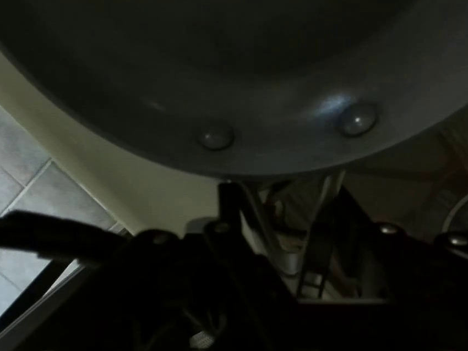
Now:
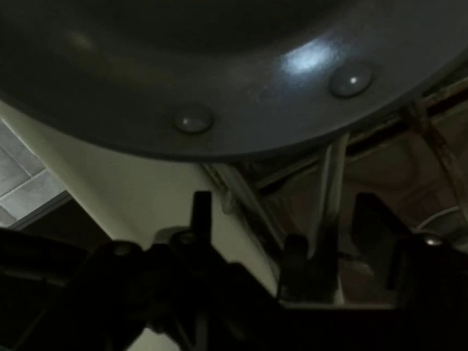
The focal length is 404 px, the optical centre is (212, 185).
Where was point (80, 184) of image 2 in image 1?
[111, 198]
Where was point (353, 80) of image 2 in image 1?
moved
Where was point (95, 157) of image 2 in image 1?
[119, 172]
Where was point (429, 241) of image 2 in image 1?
on the gripper
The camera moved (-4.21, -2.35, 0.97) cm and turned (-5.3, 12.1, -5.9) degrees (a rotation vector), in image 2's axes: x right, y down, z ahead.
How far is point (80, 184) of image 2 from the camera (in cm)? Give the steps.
Match in image 1: (111, 198)
Lens distortion: small
Without the rotation = (111, 198) rotated by (5.3, -12.1, 5.9) degrees = (15, 144)
Disparity in x = 15 - 80 = -65 px
Pixels from centre = 15 - 212 = -197 px
Depth = (focal length * move right - pixels from centre * move ahead) / disparity = (404 * (-4.21) - (-197) * 0.97) / (-65) = (-1700.84 - (-191.09)) / (-65) = -1509.75 / (-65) = 23.2 cm
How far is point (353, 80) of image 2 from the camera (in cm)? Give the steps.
Match in image 1: it moved, so can't triangulate
Estimated depth: about 13.7 cm
